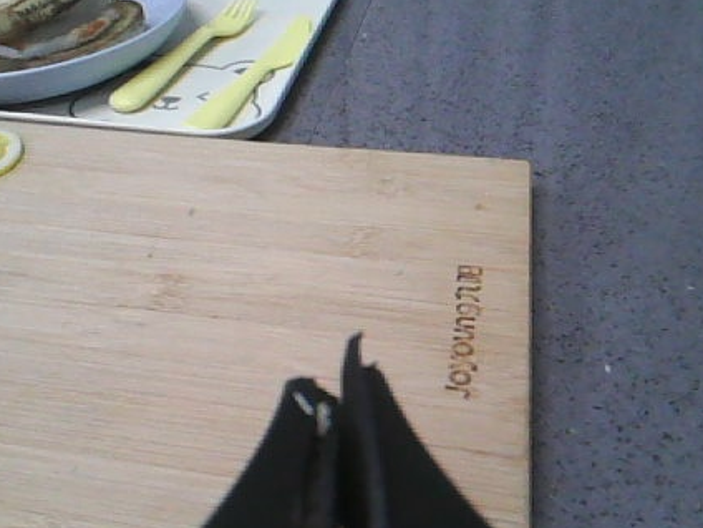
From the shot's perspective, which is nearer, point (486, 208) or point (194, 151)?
point (486, 208)

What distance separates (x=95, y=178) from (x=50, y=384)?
0.433ft

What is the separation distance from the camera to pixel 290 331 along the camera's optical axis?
1.016 feet

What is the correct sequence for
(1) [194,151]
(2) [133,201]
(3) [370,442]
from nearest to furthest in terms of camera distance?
(3) [370,442] → (2) [133,201] → (1) [194,151]

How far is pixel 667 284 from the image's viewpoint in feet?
1.154

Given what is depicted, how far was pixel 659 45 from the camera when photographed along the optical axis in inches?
20.90

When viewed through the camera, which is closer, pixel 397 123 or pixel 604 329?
pixel 604 329

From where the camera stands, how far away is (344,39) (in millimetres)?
549

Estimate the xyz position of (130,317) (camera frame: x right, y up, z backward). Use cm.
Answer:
(-8.6, -2.1, -31.7)

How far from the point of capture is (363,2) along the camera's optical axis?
0.601 m

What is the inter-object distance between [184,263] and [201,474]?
0.347 ft

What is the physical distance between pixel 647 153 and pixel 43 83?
332 mm

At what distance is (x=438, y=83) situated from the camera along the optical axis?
497 mm

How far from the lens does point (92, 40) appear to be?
1.588 feet

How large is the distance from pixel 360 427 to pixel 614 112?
412mm

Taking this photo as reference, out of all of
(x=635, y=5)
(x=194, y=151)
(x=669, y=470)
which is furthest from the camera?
(x=635, y=5)

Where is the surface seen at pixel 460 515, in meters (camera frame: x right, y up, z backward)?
(0.010, -0.024, -0.080)

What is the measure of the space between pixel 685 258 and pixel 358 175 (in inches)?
5.89

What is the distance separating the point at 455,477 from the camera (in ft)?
0.854

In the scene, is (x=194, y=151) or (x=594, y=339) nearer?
(x=594, y=339)

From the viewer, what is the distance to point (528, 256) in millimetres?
341

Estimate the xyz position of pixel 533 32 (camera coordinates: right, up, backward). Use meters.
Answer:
(0.123, 0.157, -0.553)

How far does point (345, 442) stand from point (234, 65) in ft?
1.471
